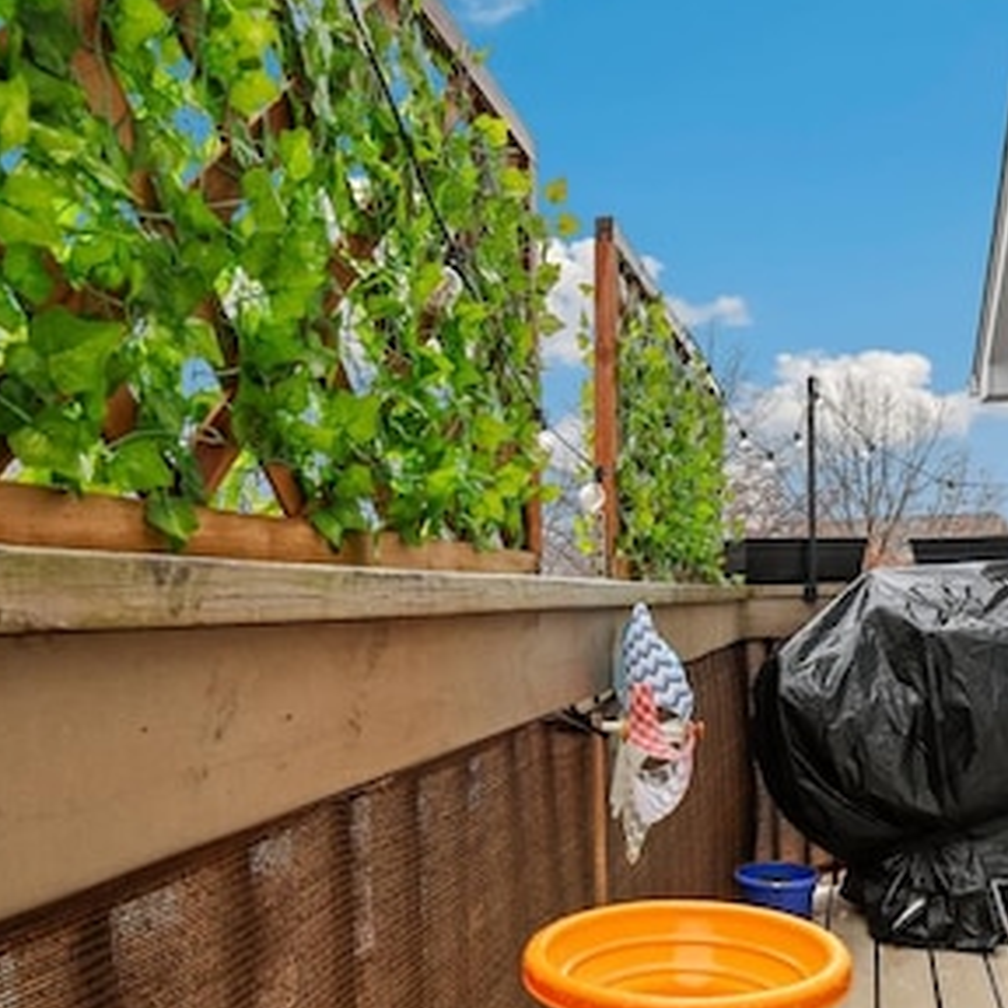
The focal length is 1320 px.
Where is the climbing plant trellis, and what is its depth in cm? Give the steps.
Position in the image: (652, 428)
Endpoints: (610, 218), (677, 579)
Size in pixels = sqrt((677 - 610)^2 + (579 - 218)^2) = 367 px
True size ≈ 82.5 cm
Depth = focal length * true size / size in pixels = 1320 * 82.5 / 367 = 296.7 cm
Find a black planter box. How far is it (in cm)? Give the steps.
Position in the image: (792, 561)
Endpoints: (722, 561), (862, 554)
Size in pixels = sqrt((862 - 722)^2 + (561 - 554)^2) = 140 px
True size ≈ 46.4 cm
Depth = focal length * true size / size in pixels = 1320 * 46.4 / 140 = 437.5 cm
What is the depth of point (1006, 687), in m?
3.142
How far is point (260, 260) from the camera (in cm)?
122.7
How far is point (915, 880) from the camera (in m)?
3.196
